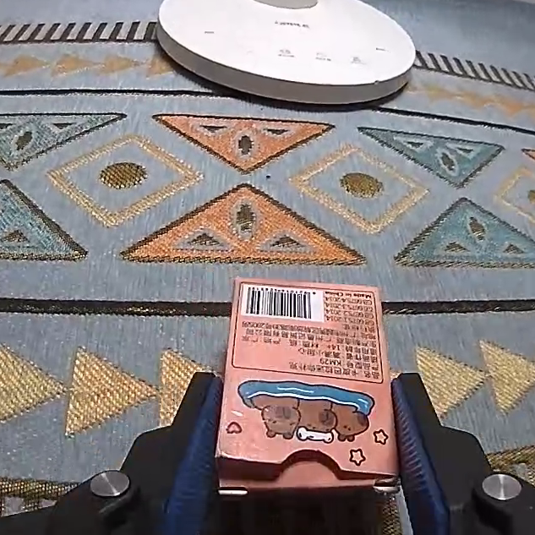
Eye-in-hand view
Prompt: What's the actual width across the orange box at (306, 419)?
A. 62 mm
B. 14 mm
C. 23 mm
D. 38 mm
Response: D.

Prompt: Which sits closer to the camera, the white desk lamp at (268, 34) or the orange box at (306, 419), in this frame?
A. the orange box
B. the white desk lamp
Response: A.

